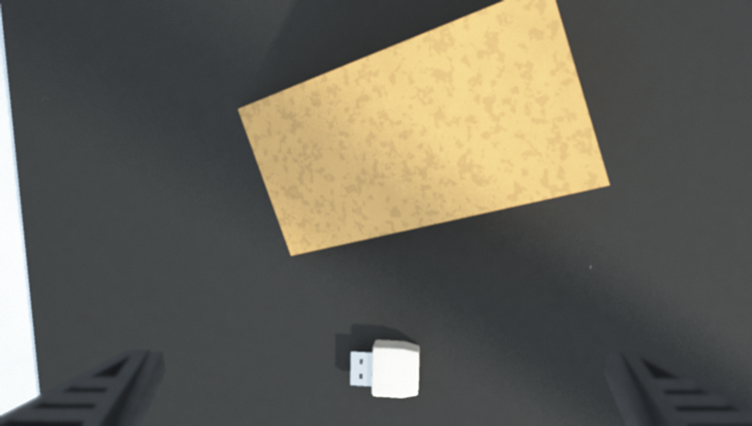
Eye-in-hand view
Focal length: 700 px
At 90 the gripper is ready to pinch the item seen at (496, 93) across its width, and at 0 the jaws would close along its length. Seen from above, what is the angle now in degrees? 19
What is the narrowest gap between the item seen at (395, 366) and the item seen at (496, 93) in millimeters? 43
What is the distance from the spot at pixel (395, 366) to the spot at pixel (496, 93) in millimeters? 116
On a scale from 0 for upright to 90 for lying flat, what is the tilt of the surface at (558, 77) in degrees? 64
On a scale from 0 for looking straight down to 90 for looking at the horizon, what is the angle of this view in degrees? 11
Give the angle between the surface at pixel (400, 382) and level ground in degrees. 1
